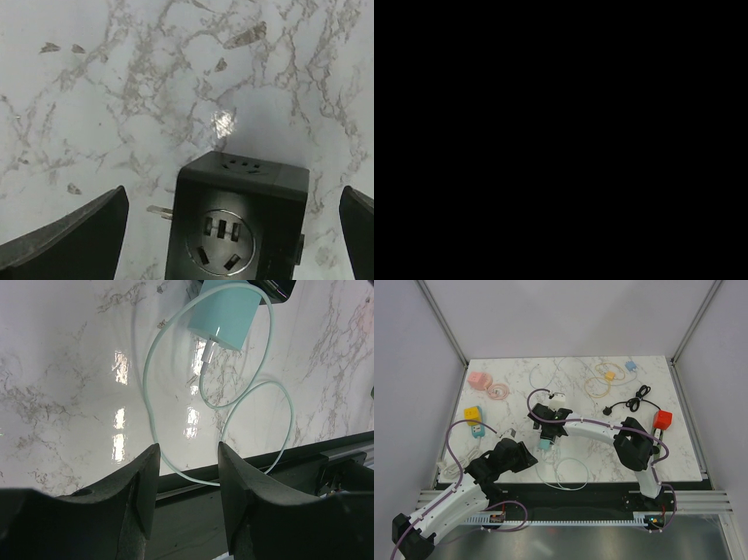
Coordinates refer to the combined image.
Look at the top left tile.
<question>The black socket @ <237, 233>: nearer than 0.014 meters to the end effector's fingertips?
[A] No [B] Yes</question>
<answer>[A] No</answer>
